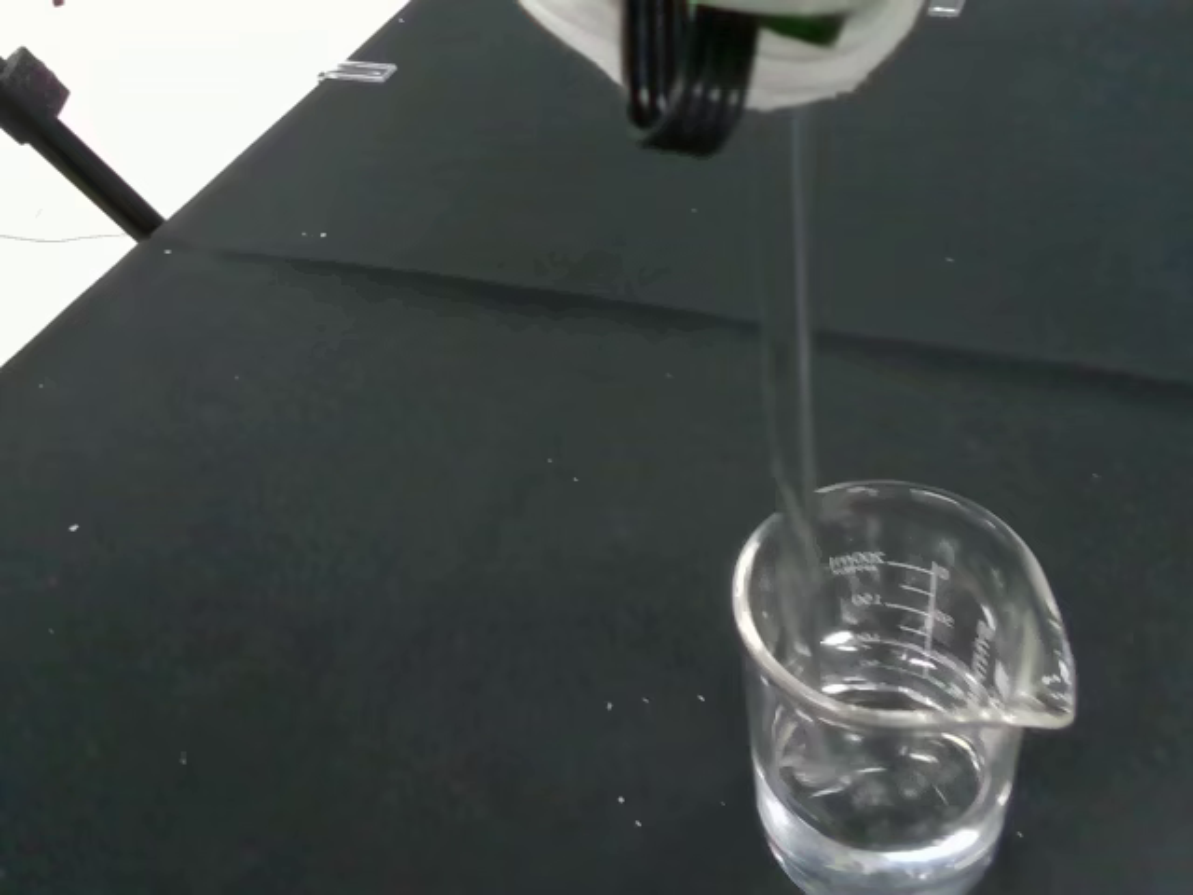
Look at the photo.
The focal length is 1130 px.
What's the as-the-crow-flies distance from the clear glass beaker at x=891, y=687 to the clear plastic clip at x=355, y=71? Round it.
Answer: Around 53 cm.
